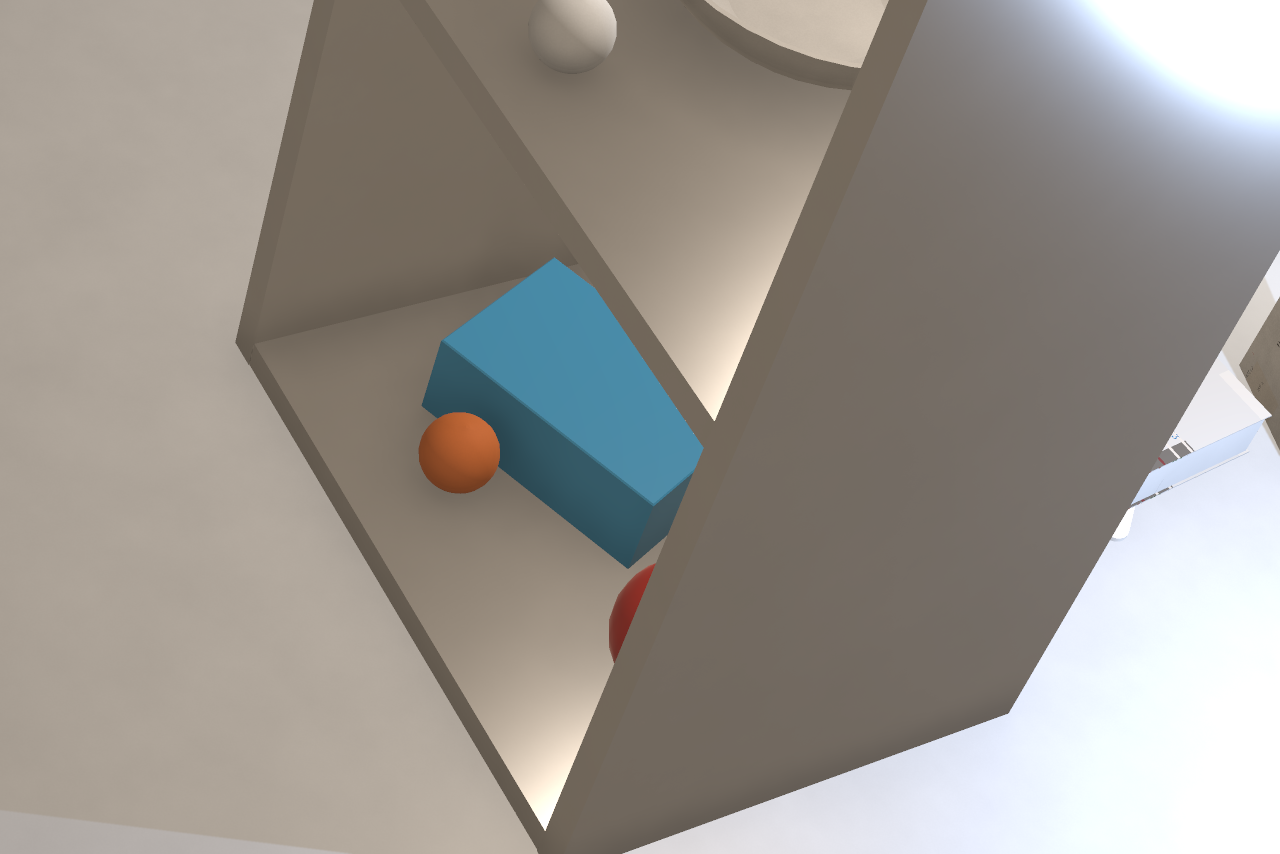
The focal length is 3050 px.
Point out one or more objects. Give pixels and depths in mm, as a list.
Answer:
- box (571, 410): 1594 mm

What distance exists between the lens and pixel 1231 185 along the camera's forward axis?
50.98 inches

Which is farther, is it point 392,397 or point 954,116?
point 392,397

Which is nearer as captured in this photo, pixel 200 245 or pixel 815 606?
pixel 815 606

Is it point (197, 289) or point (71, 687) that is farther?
point (197, 289)

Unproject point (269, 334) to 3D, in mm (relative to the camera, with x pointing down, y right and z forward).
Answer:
(-50, -200, 1643)

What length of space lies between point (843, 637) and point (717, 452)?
0.214 meters

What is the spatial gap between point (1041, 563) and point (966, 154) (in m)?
0.383

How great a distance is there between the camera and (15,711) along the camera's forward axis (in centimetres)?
147.3

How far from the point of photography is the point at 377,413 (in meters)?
1.632

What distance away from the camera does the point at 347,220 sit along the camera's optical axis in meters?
1.601

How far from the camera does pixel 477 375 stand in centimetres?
160.0

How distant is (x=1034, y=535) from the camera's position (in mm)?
1469

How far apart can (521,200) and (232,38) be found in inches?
10.15

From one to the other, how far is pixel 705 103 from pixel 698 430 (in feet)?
0.618

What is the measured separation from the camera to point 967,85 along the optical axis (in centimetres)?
112.6

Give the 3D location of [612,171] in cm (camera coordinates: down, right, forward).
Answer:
(-11.2, -1.2, 134.2)

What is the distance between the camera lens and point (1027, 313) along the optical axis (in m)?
1.289
